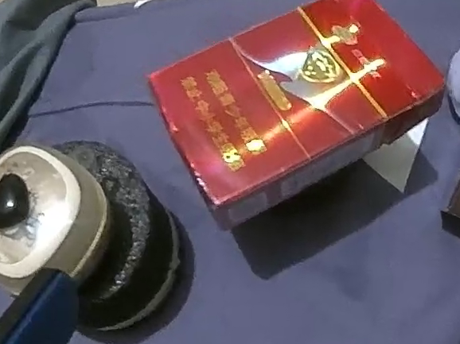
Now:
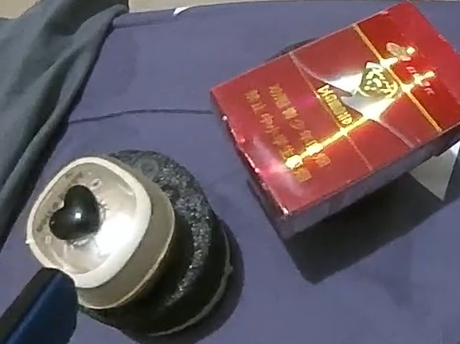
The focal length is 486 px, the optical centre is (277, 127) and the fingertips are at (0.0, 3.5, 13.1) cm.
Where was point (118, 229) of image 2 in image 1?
[47, 218]
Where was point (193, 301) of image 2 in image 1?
[135, 295]
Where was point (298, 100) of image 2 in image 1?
[236, 86]
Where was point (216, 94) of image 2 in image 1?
[154, 82]
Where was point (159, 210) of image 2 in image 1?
[89, 199]
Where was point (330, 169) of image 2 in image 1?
[264, 157]
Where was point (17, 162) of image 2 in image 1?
out of view
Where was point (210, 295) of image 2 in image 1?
[155, 289]
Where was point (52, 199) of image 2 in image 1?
out of view
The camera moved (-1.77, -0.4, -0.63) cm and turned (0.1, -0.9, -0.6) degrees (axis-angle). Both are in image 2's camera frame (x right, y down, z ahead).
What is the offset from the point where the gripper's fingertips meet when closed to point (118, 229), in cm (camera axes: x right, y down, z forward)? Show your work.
In image 1: (47, 218)
Lens distortion: too large to triangulate
Estimated depth ≈ 13.3 cm
Right of the camera ≈ -4.6 cm
Down from the camera ≈ 3.0 cm
From the fingertips = (right, down, depth) - fingertips = (-4.6, 3.0, 13.3) - (0.0, 3.5, 13.1) = (-4.6, -0.5, 0.2) cm
Would the fingertips close on that exact spot? maybe
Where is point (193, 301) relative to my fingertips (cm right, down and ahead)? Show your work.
In image 1: (135, 295)
Lens distortion: too large to triangulate
Estimated depth ≈ 16.1 cm
Right of the camera ≈ -2.9 cm
Down from the camera ≈ 6.1 cm
From the fingertips = (right, down, depth) - fingertips = (-2.9, 6.1, 16.1) - (0.0, 3.5, 13.1) = (-2.9, 2.6, 3.0) cm
Would the fingertips close on that exact spot? no
